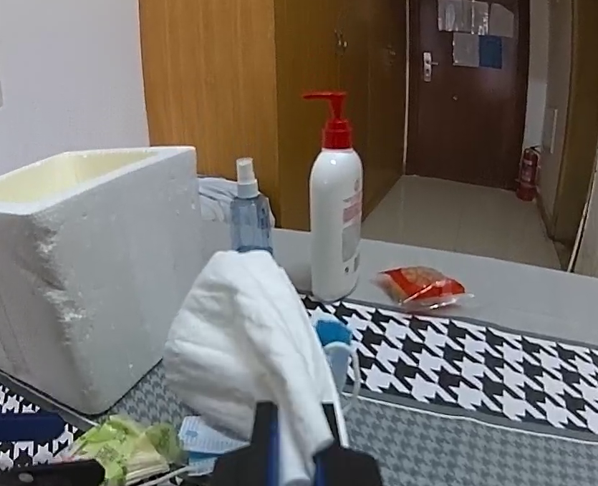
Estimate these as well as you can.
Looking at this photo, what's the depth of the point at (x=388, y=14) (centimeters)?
280.8 centimeters, roughly.
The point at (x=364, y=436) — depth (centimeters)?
Its depth is about 26.6 centimeters.
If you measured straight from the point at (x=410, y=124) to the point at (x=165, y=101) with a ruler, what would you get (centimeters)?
I'd say 262.9 centimeters.
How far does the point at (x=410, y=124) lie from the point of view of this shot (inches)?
146.7 inches.
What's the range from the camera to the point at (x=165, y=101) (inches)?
64.0 inches.
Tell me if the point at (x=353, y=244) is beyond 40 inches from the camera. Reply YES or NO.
NO
